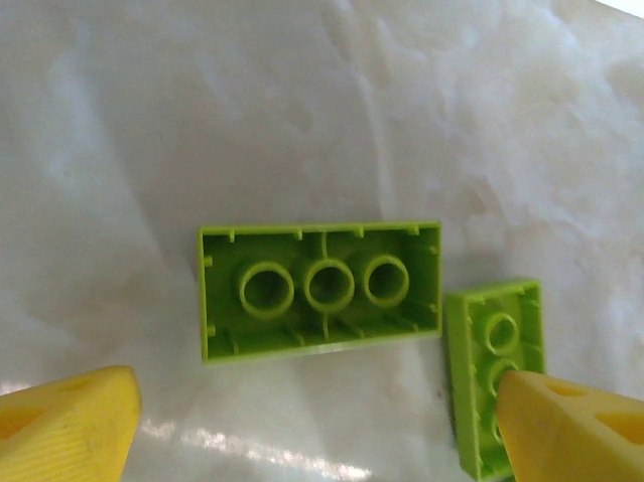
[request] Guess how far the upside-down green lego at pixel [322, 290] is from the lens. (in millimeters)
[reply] That's 105 mm.
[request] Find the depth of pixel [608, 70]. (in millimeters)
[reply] Close to 156 mm.
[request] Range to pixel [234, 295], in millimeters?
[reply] 97 mm or so.
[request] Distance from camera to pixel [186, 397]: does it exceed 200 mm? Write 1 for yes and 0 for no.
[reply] 0
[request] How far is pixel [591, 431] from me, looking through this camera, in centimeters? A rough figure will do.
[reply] 6 cm or so.
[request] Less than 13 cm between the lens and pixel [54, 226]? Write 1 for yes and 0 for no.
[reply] 1
